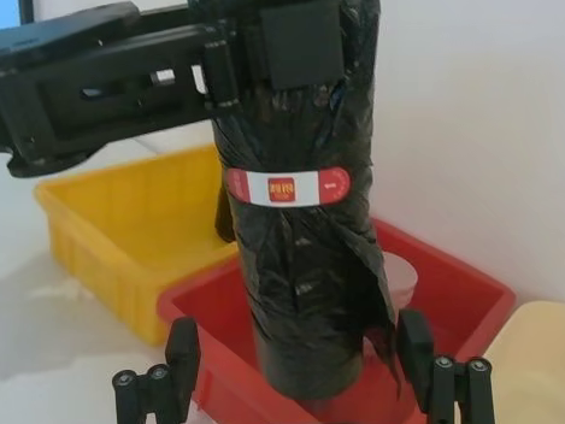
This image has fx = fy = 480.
the garbage bag located at (292,118) or the spot at (416,324) farther away = spot at (416,324)
the red-and-white sticker located at (288,187) depth from viewpoint (cm) = 13
the spot at (119,199) z distance from camera (cm) = 47
